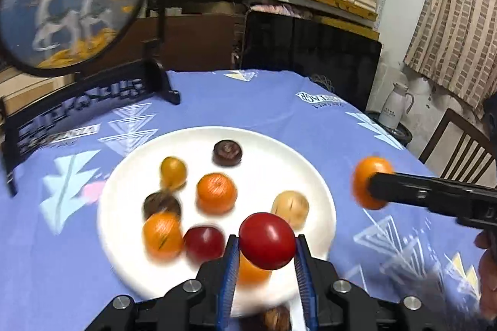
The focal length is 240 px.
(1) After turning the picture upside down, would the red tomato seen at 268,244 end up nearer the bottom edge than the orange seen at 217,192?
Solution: no
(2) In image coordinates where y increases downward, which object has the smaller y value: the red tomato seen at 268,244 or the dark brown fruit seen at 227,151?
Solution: the dark brown fruit
